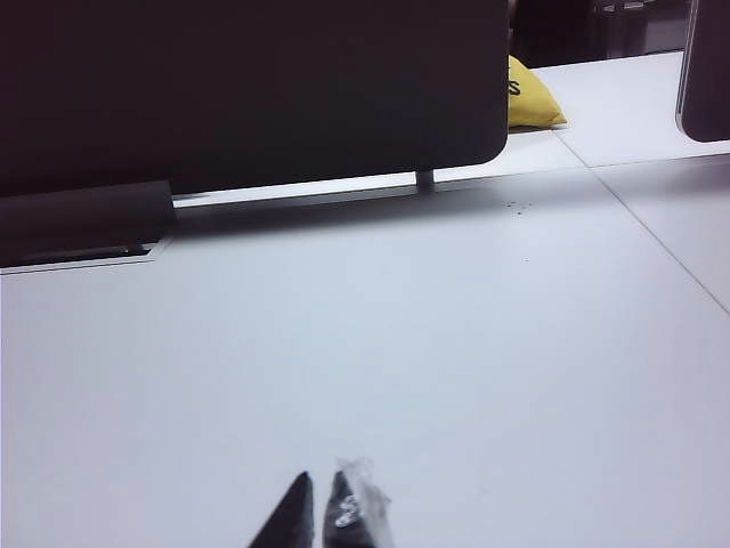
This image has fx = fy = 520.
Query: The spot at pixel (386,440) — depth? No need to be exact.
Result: 299 mm
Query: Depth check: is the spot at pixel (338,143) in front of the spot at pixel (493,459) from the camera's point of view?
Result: no
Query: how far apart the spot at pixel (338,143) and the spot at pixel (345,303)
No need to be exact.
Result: 262 mm
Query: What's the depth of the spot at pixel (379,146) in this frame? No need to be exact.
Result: 623 mm
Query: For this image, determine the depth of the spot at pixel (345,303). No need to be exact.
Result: 436 mm
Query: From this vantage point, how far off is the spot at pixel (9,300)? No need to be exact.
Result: 518 mm
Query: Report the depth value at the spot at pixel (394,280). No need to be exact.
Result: 461 mm
